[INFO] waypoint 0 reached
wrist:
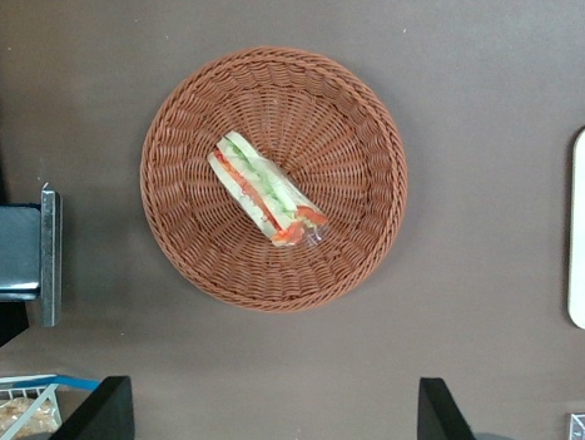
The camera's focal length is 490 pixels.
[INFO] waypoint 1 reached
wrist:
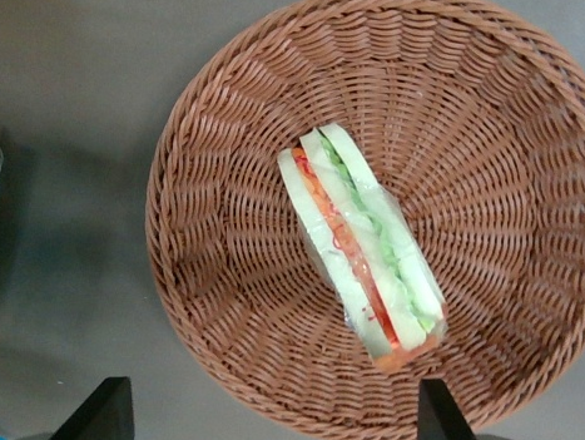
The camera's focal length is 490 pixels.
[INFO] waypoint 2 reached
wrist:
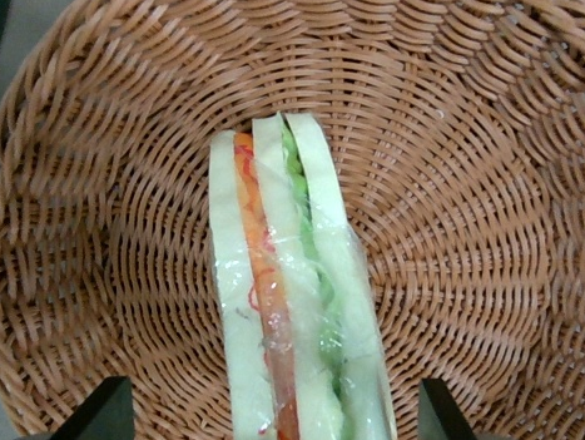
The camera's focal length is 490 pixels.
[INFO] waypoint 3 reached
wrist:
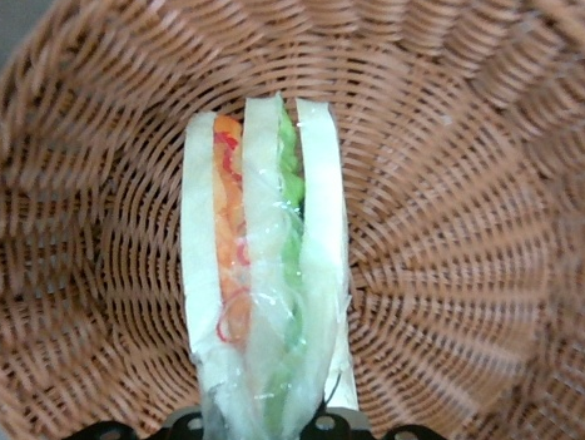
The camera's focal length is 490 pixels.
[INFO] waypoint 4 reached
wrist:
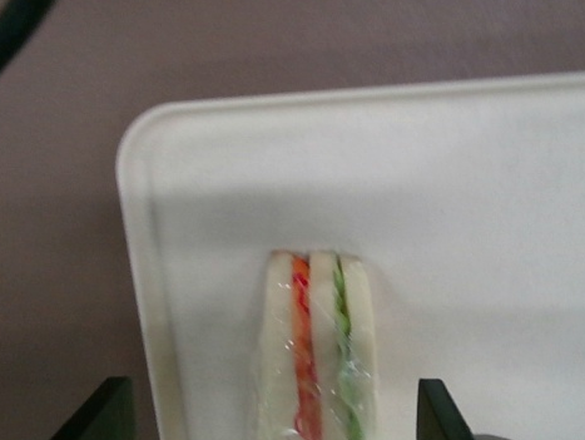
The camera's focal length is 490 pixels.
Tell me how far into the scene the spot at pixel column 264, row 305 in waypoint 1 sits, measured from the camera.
0.357 meters

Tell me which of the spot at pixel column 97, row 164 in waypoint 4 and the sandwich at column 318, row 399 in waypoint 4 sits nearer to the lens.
the sandwich at column 318, row 399 in waypoint 4

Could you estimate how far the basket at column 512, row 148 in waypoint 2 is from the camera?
0.214 meters

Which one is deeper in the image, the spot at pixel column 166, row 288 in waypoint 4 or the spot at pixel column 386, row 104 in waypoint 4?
the spot at pixel column 166, row 288 in waypoint 4

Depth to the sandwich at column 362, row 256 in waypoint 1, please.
0.252 meters

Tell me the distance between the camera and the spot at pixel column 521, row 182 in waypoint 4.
0.225 meters

